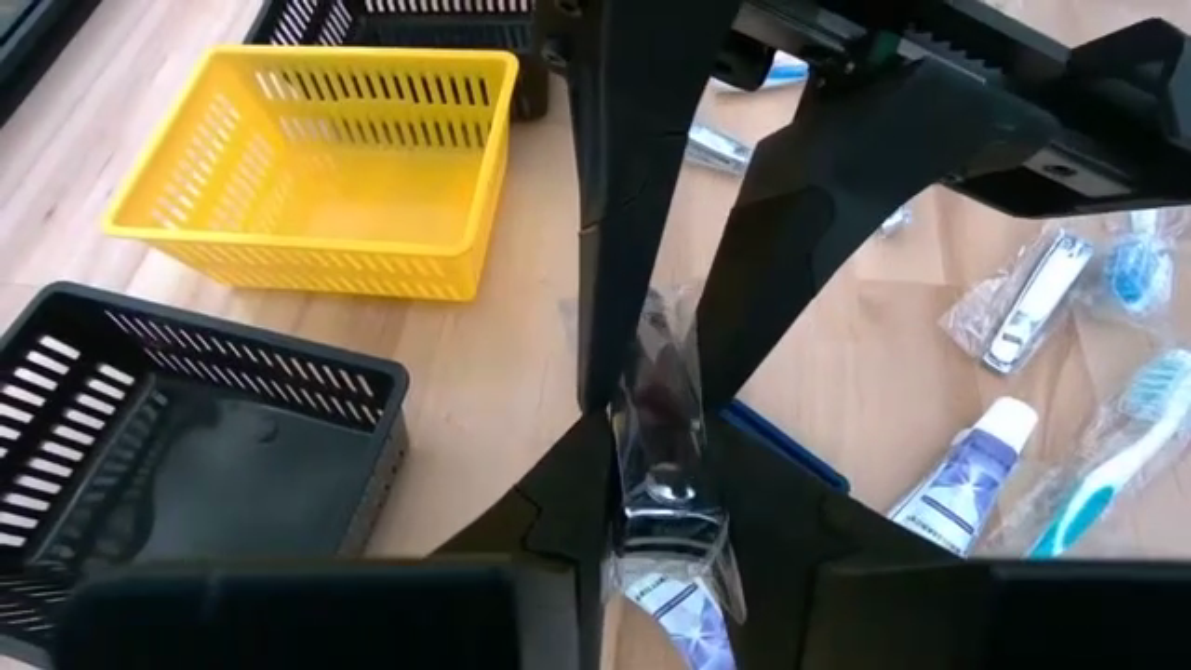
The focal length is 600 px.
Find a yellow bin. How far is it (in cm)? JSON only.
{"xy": [317, 179], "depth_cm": 30.9}
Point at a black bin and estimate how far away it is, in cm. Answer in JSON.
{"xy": [205, 430], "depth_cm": 24.8}
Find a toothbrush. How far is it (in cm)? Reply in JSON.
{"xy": [1156, 401], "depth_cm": 23.3}
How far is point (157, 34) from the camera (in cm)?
37.5
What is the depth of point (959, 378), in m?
0.247
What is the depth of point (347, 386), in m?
0.214
